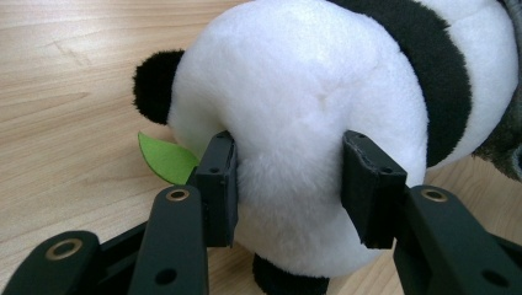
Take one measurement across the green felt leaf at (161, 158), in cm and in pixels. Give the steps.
True size ≈ 1.9 cm
Endpoints: (154, 171), (172, 142)
Size in pixels = √((172 - 154)² + (171 - 142)²) = 34 px
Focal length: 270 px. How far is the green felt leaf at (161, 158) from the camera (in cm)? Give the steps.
Depth = focal length · true size / size in pixels = 270 · 1.9 / 34 = 15.1 cm
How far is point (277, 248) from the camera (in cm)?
9.6
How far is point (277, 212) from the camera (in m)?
0.091
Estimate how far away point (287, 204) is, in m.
0.090
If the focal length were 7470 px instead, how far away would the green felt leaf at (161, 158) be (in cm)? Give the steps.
Depth = focal length · true size / size in pixels = 7470 · 1.9 / 34 = 417.4 cm
